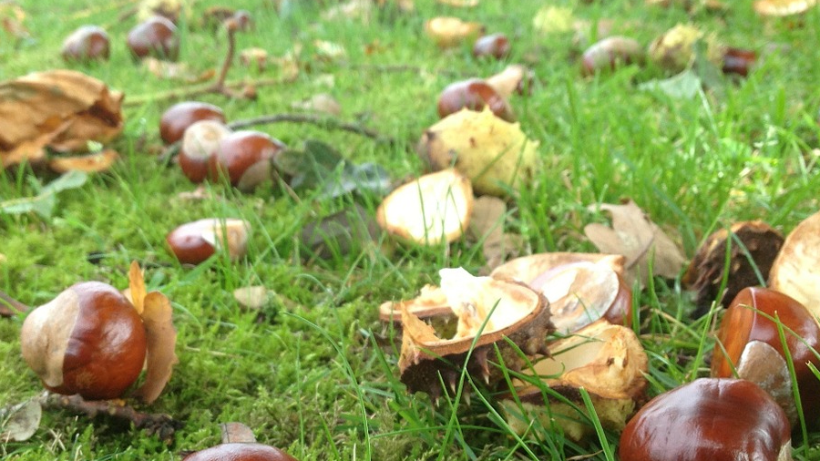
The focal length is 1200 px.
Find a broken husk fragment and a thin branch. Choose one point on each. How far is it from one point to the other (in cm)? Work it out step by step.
Broken husk fragment: at (472, 332), depth ~ 26.0 cm
Thin branch: at (313, 121), depth ~ 44.2 cm
Offset in the image plane ~ 9.0 cm
Depth offset = 44.2 - 26.0 = 18.2 cm
Straight-line distance = sqrt(offset in the image plane**2 + depth offset**2) = sqrt(9.0**2 + 18.2**2) = 20.3 cm
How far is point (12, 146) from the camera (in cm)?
40.6
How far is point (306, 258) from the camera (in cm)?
34.5
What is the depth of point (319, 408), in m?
0.274
